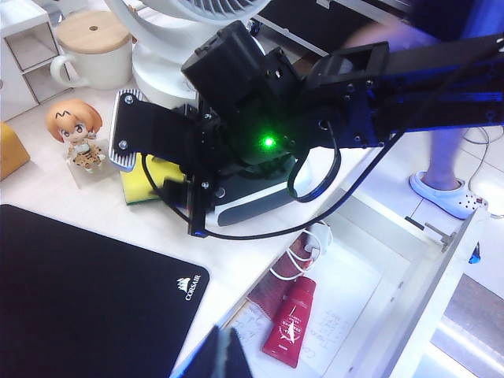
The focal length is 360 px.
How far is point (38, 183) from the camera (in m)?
0.453
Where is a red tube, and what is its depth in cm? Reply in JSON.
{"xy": [282, 346], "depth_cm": 50.4}
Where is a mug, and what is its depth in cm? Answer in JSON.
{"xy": [105, 70], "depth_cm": 53.2}
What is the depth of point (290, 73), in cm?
27.9
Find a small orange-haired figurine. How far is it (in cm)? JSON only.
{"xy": [72, 121], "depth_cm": 40.1}
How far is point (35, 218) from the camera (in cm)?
42.2
